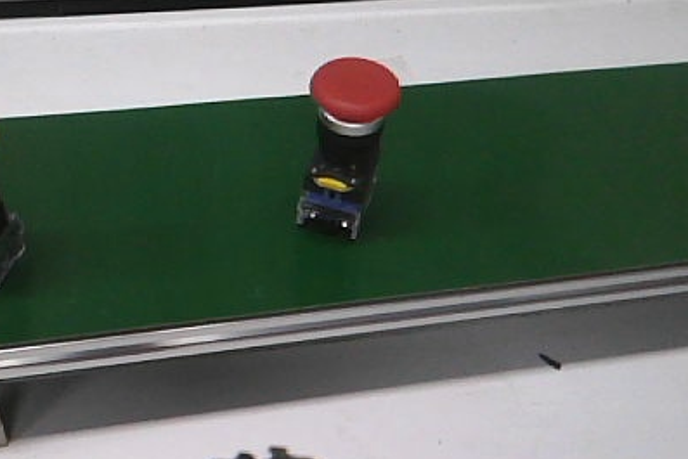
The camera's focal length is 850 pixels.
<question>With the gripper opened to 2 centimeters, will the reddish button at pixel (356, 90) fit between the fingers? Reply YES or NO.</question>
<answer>NO</answer>
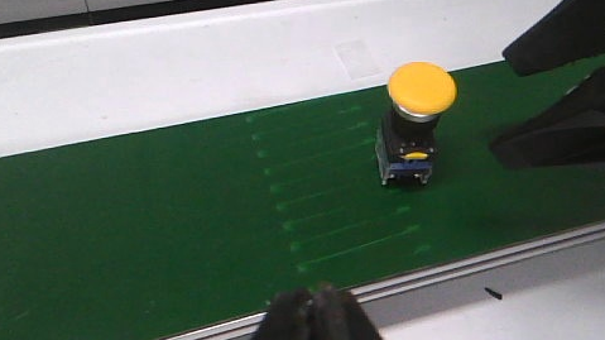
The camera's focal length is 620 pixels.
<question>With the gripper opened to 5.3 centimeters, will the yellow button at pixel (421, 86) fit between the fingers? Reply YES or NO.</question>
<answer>YES</answer>
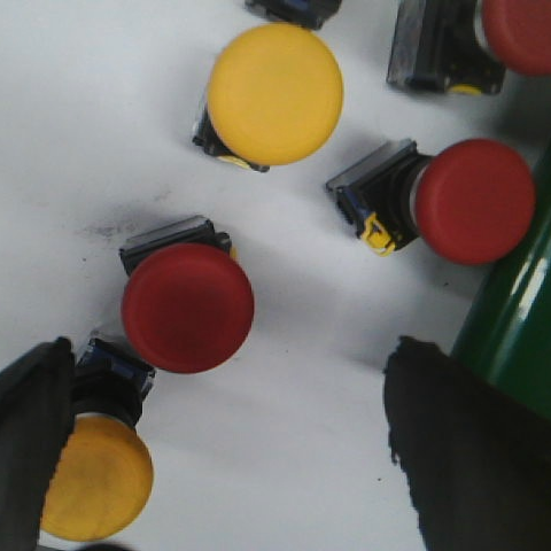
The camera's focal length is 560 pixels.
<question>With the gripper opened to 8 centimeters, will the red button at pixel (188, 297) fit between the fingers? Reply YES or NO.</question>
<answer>YES</answer>
